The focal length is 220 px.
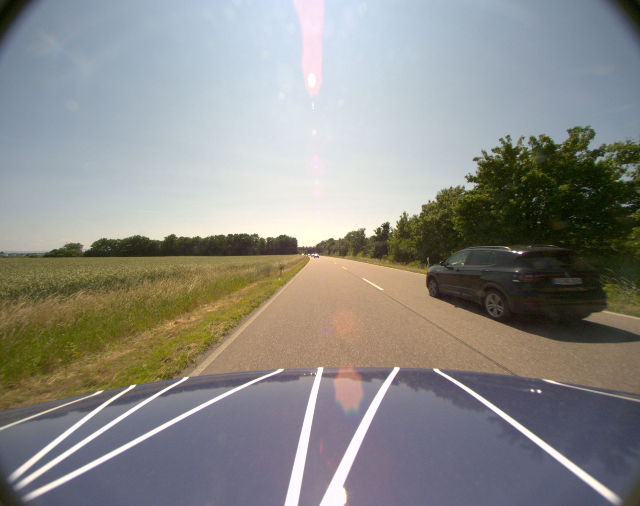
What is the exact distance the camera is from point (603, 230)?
10340mm

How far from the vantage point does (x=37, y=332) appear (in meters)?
4.42

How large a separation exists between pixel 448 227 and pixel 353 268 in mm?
9387

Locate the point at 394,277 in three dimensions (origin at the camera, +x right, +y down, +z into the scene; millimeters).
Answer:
(4588, 1370, 14095)

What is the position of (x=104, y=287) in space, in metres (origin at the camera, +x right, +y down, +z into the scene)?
(-8.03, 1.18, 8.31)

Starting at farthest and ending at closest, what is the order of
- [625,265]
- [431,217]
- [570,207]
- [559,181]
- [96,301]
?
[431,217], [559,181], [570,207], [96,301], [625,265]

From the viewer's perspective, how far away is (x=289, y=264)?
105 ft

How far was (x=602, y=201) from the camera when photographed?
9.94 metres

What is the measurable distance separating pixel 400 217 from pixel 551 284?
29950 millimetres

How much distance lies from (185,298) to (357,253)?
5605 centimetres

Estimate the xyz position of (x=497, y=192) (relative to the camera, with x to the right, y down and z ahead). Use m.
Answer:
(9.59, -3.43, 12.22)

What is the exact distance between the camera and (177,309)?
22.3ft

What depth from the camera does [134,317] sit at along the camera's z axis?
559 cm

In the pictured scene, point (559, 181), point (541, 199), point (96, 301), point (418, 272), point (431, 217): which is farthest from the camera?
point (431, 217)

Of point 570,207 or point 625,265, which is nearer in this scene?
point 625,265

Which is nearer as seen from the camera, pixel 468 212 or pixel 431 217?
pixel 468 212

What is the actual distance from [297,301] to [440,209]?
1981 centimetres

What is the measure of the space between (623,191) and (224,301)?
17217 millimetres

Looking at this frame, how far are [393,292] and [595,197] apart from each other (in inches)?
410

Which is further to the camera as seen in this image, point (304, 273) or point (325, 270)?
point (325, 270)

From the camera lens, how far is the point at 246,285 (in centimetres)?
1277

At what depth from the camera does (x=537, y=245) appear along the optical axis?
36.3ft

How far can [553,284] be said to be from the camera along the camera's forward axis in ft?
11.6
